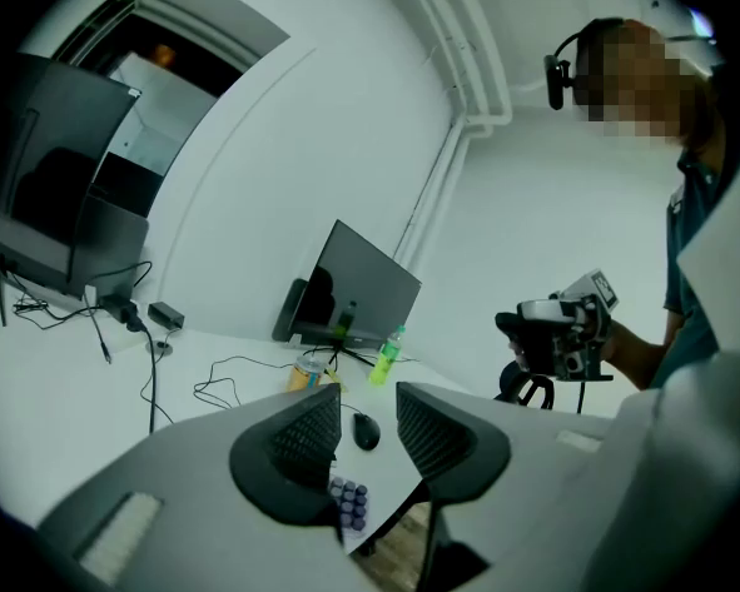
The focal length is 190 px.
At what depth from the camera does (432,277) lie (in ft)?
4.222

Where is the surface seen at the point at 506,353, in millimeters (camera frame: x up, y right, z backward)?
(-343, 806, -949)

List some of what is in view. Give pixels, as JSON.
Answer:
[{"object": "keys", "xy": [347, 502]}]

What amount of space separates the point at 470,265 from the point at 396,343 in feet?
2.767

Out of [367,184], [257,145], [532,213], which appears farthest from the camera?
[532,213]

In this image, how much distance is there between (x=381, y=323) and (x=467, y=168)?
1.499 meters

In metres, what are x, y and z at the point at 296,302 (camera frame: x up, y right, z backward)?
(-0.021, -0.244, -0.603)

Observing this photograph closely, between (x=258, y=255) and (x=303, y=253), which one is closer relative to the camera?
(x=258, y=255)

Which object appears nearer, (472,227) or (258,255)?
(258,255)

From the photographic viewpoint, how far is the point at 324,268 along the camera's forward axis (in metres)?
0.556

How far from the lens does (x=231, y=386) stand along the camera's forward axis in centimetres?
33.8

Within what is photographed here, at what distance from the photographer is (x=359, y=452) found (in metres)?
0.326

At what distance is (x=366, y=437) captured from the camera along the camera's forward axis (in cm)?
34.8

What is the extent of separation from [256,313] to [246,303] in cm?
5.6

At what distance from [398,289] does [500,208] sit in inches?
40.47

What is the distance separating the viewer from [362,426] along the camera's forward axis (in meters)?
0.375

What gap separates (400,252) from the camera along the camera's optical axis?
3.771ft

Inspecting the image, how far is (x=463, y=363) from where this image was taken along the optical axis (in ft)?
3.516
